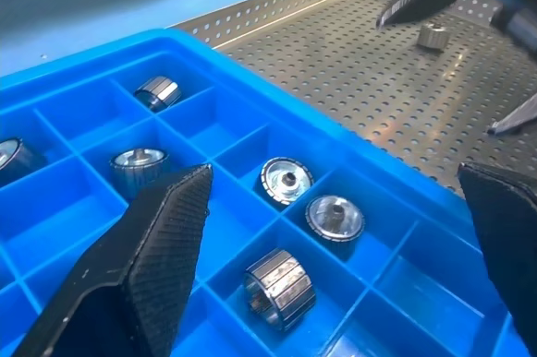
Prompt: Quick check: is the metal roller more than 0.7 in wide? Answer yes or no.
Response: Yes

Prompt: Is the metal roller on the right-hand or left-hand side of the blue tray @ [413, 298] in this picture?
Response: left

